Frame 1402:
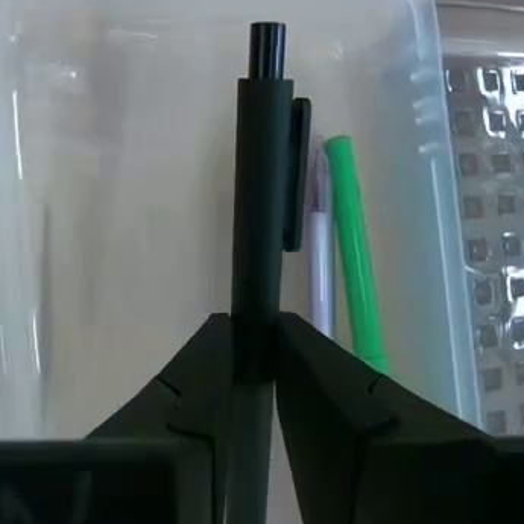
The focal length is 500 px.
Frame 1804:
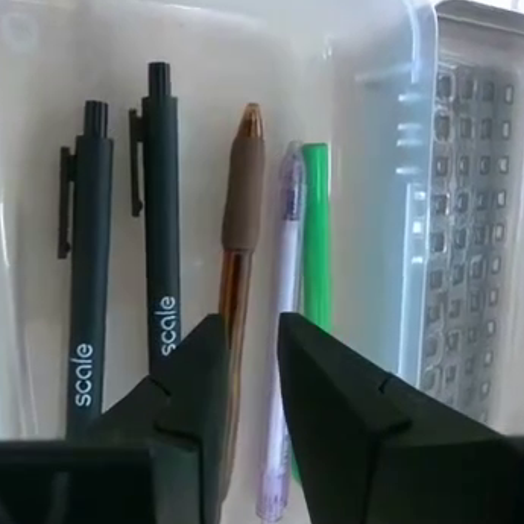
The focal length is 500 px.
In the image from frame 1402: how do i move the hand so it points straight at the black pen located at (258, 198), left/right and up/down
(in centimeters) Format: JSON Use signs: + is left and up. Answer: {"left_cm": 0.2, "up_cm": 3.2}
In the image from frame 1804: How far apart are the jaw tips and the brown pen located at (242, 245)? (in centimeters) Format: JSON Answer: {"estimate_cm": 5.6}
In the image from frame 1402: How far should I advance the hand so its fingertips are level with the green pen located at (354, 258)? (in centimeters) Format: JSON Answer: {"estimate_cm": 5.9}
